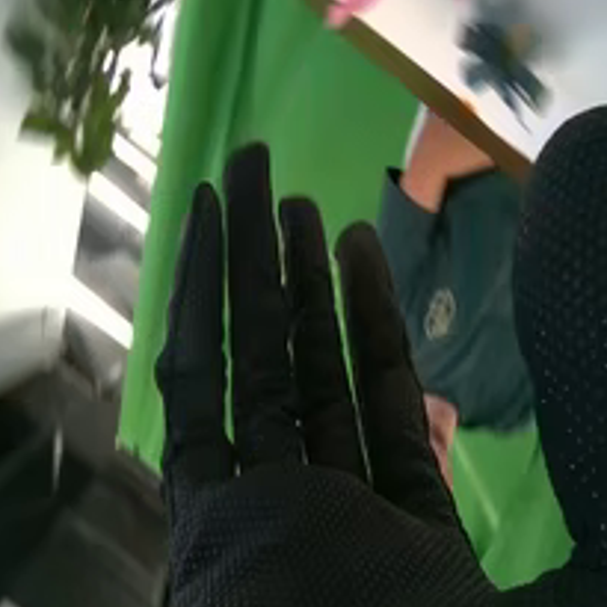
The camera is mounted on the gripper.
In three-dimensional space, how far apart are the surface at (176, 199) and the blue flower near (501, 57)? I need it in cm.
126.3 cm
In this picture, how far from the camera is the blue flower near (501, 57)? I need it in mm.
Roughly 168 mm.
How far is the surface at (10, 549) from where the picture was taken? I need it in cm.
About 185.4 cm.
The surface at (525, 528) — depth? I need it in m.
I'd estimate 1.342 m.
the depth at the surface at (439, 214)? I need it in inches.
Its depth is about 29.3 in.
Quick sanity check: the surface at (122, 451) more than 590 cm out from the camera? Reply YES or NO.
NO
